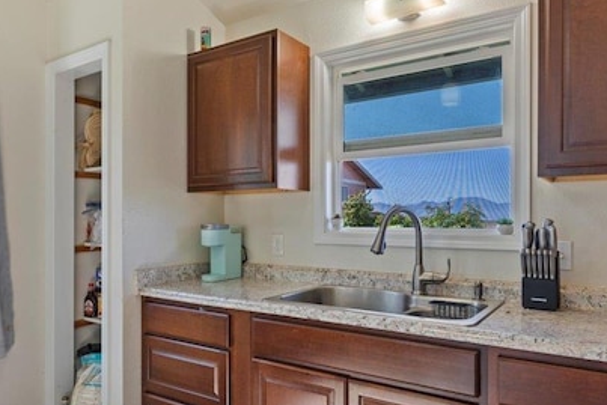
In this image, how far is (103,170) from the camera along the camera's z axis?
239 cm

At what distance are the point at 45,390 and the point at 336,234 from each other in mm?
1892

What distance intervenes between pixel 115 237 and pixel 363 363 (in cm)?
136

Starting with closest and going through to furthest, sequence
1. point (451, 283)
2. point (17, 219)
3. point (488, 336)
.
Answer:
point (488, 336), point (451, 283), point (17, 219)

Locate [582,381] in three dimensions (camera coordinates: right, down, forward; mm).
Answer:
(762, 493, 1339)

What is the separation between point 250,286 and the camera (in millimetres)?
2412

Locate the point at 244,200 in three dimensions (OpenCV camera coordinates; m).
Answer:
(-0.35, -0.01, 2.85)

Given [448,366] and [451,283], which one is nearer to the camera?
[448,366]

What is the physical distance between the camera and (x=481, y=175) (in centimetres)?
223

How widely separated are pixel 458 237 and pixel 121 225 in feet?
5.18

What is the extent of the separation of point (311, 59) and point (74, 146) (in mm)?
1456

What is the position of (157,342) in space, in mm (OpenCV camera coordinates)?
(-719, 689, 2325)

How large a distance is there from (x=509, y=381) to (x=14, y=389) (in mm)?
2507

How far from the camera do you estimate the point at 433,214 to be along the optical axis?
232 cm

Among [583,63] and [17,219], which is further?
[17,219]

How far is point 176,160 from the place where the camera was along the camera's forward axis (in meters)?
2.60

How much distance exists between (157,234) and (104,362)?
27.1 inches

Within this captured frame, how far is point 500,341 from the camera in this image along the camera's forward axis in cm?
145

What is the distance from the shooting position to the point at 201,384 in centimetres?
216

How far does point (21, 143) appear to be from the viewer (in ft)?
8.62

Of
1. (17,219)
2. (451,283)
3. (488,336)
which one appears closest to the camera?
(488,336)

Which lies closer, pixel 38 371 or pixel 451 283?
pixel 451 283

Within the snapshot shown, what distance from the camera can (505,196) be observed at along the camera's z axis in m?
2.16
